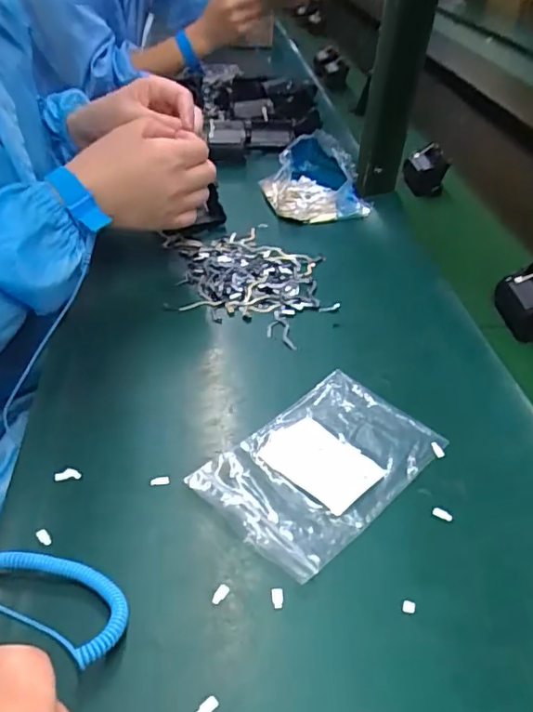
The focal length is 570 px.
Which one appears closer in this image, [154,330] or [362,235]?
[154,330]

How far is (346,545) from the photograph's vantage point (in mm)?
330

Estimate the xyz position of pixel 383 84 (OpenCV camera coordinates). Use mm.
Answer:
(118, -276, 576)

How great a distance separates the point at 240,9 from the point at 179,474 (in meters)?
0.872

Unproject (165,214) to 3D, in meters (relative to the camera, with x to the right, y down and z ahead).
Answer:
(-0.088, -0.123, 0.494)

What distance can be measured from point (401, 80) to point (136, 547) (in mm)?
494

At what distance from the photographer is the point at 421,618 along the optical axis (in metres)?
0.300

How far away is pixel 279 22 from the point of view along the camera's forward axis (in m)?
1.414

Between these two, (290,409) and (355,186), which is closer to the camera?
(290,409)

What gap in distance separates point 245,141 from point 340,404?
515mm

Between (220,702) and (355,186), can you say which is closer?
(220,702)

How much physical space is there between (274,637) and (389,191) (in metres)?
0.537

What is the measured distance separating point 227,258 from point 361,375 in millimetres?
199

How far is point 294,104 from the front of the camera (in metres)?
0.920

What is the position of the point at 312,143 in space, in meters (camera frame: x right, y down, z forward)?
(0.056, -0.258, 0.690)

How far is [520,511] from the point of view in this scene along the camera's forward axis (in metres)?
0.353

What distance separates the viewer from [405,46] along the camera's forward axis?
546 millimetres

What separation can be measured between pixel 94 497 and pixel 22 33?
48.0 cm

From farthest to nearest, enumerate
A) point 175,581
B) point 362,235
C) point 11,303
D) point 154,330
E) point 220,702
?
point 362,235 → point 154,330 → point 11,303 → point 175,581 → point 220,702

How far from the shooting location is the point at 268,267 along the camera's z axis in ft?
1.818

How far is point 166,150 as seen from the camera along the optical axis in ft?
1.520

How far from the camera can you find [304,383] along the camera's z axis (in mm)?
430

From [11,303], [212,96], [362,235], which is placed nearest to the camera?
[11,303]
